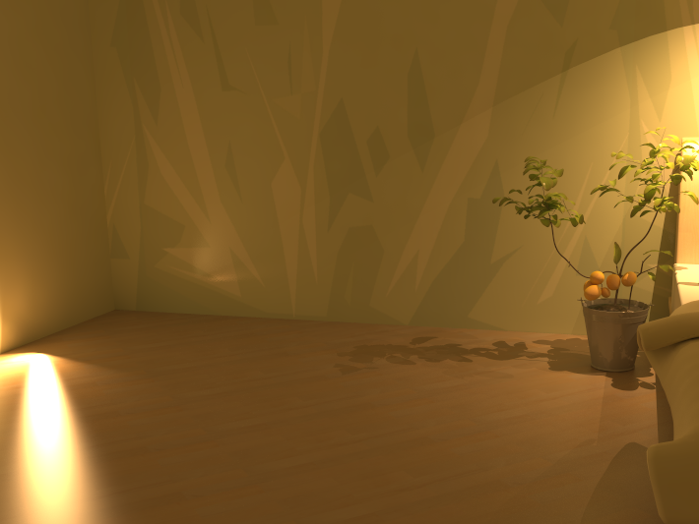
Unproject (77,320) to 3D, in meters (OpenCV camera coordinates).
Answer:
(-1.35, 0.30, 4.41)

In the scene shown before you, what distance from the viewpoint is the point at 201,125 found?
4.37 metres

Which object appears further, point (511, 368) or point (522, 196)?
point (522, 196)

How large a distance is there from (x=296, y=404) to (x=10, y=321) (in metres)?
1.58

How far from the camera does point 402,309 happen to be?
4201 millimetres

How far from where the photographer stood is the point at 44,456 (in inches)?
106

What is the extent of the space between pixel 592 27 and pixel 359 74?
1053 millimetres

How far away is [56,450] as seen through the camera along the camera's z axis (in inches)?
108

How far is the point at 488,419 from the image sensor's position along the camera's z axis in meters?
2.90

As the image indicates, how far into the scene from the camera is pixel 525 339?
153 inches

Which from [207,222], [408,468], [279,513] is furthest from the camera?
[207,222]

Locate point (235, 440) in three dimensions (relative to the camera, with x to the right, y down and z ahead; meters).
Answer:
(-0.36, 0.57, 2.78)

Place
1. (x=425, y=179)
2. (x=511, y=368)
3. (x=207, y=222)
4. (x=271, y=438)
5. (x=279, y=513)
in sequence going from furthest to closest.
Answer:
(x=207, y=222), (x=425, y=179), (x=511, y=368), (x=271, y=438), (x=279, y=513)

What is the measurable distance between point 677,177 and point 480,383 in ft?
3.48

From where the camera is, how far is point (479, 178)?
398 centimetres

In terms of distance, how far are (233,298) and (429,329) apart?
1.04 m

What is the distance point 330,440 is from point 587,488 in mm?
825

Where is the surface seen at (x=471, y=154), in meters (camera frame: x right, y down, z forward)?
(0.55, -0.49, 3.97)

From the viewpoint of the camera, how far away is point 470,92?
3.93 m

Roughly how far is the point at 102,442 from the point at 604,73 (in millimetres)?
2513

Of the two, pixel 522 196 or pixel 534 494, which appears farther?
pixel 522 196

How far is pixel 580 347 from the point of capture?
12.3ft

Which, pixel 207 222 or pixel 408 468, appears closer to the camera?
pixel 408 468
